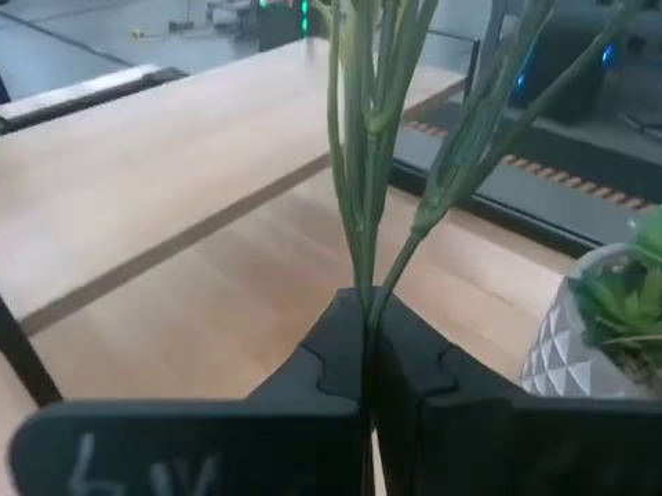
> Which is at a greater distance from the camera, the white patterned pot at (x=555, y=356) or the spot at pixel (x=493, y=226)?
The spot at pixel (x=493, y=226).
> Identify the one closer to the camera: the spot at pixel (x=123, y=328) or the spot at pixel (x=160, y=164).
The spot at pixel (x=160, y=164).
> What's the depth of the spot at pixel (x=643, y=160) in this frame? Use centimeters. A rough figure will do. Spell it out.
Two hundred seventy-six centimetres.
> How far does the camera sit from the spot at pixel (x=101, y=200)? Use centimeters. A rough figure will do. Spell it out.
Twenty-six centimetres.
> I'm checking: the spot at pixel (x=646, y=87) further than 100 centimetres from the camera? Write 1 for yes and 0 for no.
1
